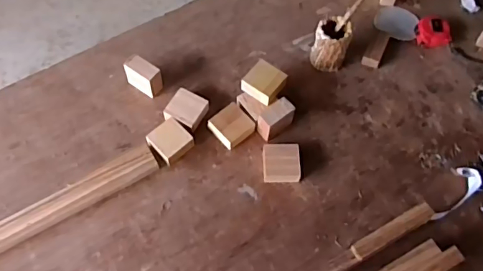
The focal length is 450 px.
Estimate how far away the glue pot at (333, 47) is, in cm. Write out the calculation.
Edges: (338, 16), (323, 72)
Actual size: about 11.3 cm
Size in pixels = sqrt((338 - 323)^2 + (72 - 16)^2) = 58 px
Distance from the camera = focal length * actual size / size in pixels = 450 * 11.3 / 58 = 87.7 cm
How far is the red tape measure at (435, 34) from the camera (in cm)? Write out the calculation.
Edges: (415, 32), (451, 32)
Actual size: about 7.5 cm
Size in pixels = 451 - 415 = 36 px
Distance from the camera = focal length * actual size / size in pixels = 450 * 7.5 / 36 = 93.8 cm
